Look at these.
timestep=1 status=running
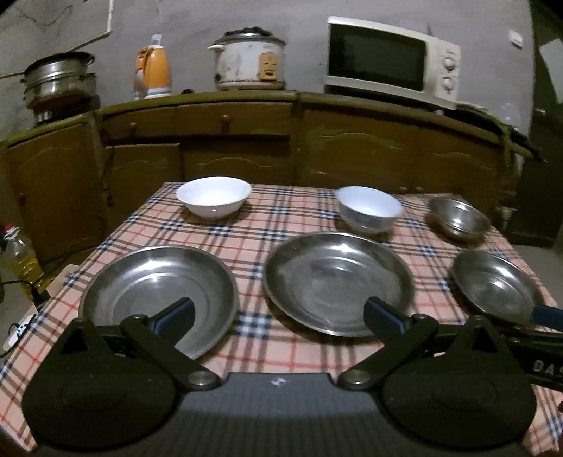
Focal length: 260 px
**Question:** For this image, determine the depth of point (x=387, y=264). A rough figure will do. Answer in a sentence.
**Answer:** The camera is separated from point (x=387, y=264) by 36 cm.

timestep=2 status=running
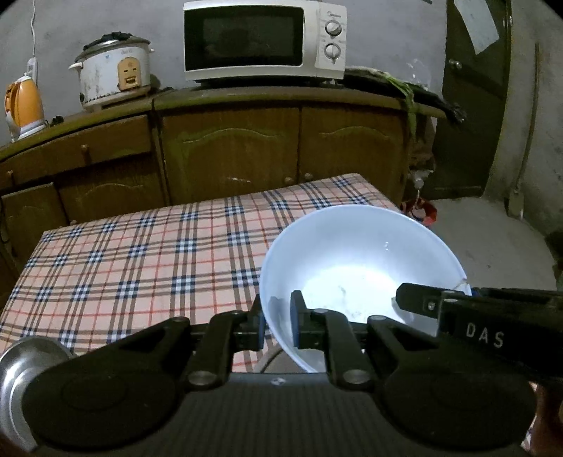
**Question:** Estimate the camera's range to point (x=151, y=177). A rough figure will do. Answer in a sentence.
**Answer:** The camera is separated from point (x=151, y=177) by 63 cm.

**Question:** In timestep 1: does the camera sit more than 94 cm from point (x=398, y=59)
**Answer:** no

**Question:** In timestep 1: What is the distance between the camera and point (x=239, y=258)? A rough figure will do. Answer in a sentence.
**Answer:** The camera sees point (x=239, y=258) at a depth of 39 cm.

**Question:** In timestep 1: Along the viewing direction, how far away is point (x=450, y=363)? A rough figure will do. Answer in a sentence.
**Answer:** The camera is separated from point (x=450, y=363) by 6 cm.

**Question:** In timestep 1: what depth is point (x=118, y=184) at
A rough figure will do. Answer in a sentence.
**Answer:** The distance from the camera to point (x=118, y=184) is 85 cm.

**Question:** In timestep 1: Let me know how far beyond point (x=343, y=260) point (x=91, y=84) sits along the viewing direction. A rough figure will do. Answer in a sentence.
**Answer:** Taking point (x=343, y=260) as the reference, point (x=91, y=84) is farther away by 49 cm.

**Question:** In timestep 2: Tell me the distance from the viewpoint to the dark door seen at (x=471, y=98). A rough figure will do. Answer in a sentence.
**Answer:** From where the picture was taken, the dark door seen at (x=471, y=98) is about 111 cm away.

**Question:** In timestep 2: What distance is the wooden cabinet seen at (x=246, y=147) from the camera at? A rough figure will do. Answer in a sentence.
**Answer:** From the lens, the wooden cabinet seen at (x=246, y=147) is about 63 cm away.

